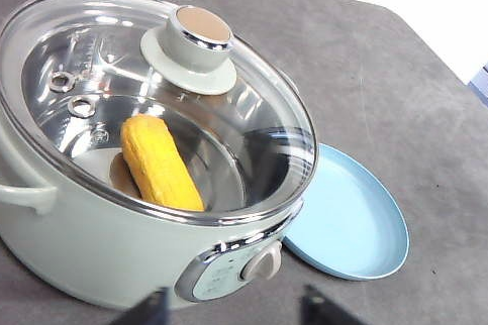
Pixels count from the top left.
Should you shift left or right to be lined up with the knob at (x=199, y=41)? Tell me briefly.
The knob at (x=199, y=41) lies to the gripper's left.

Along the approach axis, how far is the knob at (x=199, y=41) ahead of the jaws? Answer in a sentence.
The axial distance from the jaws to the knob at (x=199, y=41) is 19.4 centimeters.

In this camera frame, is the knob at (x=199, y=41) above or below where the gripper is pointing, i.e. should it move up or down? Answer in a sentence.
In image space, the end effector points at the knob at (x=199, y=41) after moving up.

